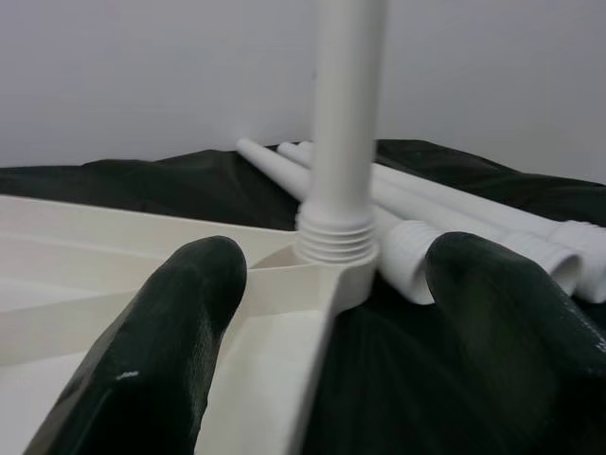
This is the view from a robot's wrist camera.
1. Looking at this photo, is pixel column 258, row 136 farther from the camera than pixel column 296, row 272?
yes
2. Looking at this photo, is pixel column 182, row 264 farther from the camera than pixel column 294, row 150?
no
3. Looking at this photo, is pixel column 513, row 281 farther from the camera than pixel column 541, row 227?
no
